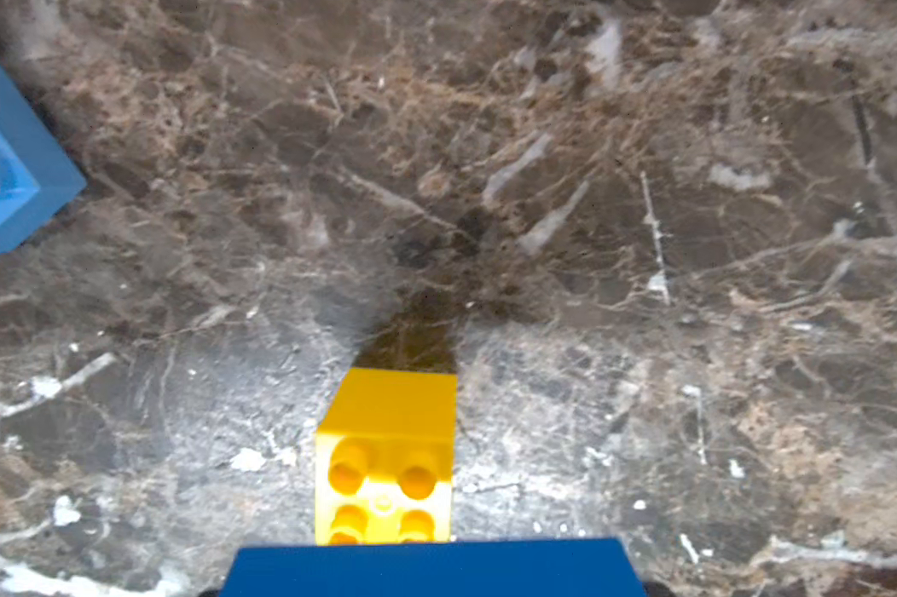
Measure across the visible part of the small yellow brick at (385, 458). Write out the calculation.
Physical size: about 3.1 cm
Opposite edges: (315, 455), (452, 462)
Size in the image = sqrt((452 - 315)^2 + (462 - 455)^2) = 137 px
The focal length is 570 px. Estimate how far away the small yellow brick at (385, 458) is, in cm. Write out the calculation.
Distance from the camera = focal length * physical size / size in the image = 570 * 3.1 / 137 = 12.9 cm
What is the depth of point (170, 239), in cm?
16.2
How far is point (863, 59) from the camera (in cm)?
14.3
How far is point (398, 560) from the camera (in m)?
0.091
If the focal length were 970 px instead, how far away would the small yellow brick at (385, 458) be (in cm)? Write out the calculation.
Distance from the camera = focal length * physical size / size in the image = 970 * 3.1 / 137 = 21.9 cm
